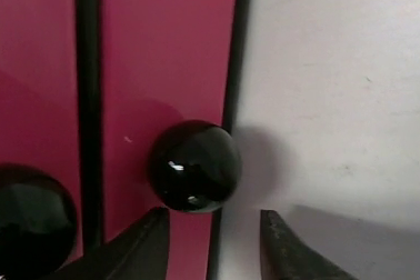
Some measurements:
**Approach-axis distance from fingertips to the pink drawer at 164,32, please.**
2.5 cm

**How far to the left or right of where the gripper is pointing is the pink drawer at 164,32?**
Left by 1.3 cm

